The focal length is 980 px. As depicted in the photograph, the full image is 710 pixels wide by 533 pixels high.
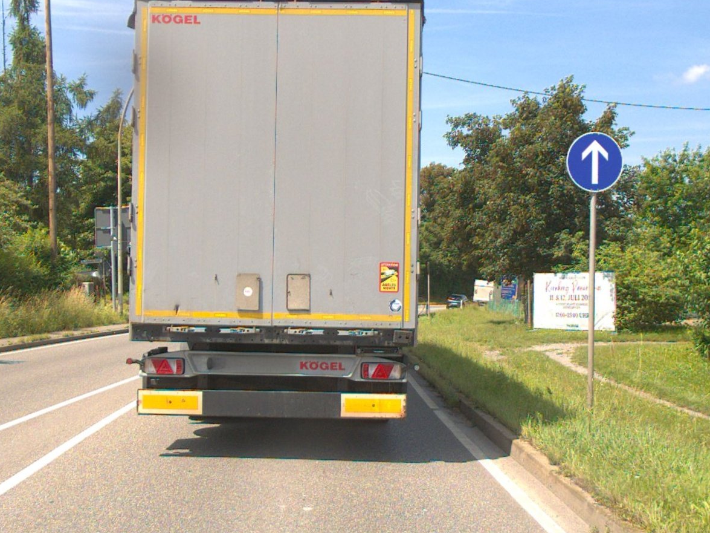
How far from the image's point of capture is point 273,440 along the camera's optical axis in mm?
9704

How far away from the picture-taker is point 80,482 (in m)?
7.48

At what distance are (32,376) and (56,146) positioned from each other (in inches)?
951

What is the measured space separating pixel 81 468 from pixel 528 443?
13.0 ft

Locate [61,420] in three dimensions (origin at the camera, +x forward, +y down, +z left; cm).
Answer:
(1076, 164, 328)

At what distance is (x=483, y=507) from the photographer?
7016mm

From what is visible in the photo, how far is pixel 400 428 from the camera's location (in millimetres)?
10744

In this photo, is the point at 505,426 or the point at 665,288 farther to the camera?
the point at 665,288

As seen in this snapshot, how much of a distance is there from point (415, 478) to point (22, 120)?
32.8m

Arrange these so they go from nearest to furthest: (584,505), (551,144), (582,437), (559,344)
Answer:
(584,505) < (582,437) < (559,344) < (551,144)

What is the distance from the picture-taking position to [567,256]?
3526cm

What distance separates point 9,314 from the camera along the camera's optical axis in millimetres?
24946

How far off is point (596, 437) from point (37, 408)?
270 inches

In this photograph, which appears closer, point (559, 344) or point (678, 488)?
point (678, 488)

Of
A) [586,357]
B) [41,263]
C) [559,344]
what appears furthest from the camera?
[41,263]

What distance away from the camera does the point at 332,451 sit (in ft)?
30.0

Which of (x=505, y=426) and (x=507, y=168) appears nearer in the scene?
(x=505, y=426)

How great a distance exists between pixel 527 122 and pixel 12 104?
20.7 metres

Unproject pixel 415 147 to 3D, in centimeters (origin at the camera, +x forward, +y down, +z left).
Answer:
(853, -98, -52)

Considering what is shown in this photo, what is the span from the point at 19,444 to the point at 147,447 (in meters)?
1.22

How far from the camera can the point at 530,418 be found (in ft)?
30.7

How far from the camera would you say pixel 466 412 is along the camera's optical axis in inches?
478

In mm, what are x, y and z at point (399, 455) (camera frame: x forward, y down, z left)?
(9010, 1657, -409)
